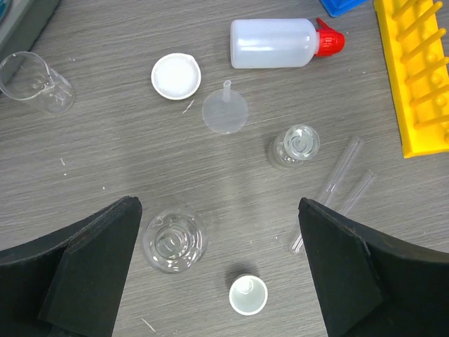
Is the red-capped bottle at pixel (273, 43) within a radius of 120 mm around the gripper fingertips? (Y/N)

N

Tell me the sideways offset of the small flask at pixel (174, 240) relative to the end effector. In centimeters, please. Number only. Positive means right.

-5.3

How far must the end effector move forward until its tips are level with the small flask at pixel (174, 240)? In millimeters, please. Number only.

54

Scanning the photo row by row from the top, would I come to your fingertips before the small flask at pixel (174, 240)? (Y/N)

Y

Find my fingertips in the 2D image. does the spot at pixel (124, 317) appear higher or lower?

lower

